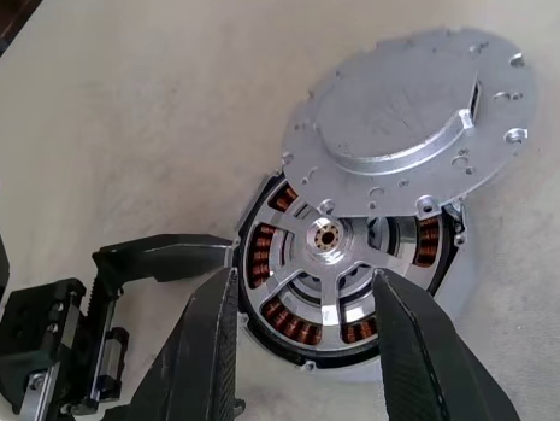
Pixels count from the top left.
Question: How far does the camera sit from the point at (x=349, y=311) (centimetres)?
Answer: I'd estimate 17.6 cm.

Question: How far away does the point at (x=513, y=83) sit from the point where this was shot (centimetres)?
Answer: The depth is 16.0 cm.

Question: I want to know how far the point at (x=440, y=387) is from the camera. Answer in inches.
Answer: About 2.7 in from the camera.

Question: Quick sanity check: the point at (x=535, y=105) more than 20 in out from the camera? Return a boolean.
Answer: False

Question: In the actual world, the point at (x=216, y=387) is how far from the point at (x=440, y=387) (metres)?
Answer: The distance is about 0.032 m.

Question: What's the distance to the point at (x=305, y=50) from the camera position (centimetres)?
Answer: Estimated at 30.5 cm.

